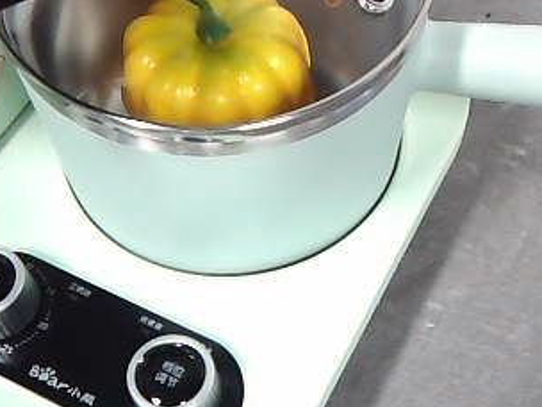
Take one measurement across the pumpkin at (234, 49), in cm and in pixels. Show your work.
True size: about 7.6 cm
Endpoints: (123, 49), (309, 49)
Size in pixels = 309 - 123 = 186 px
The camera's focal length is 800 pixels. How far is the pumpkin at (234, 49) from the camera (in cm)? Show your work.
Depth = focal length * true size / size in pixels = 800 * 7.6 / 186 = 32.7 cm
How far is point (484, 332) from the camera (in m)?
0.382
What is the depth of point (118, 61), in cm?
34.2
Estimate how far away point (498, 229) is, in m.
0.408
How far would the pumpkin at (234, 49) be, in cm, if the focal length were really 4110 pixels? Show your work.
Depth = focal length * true size / size in pixels = 4110 * 7.6 / 186 = 167.9 cm
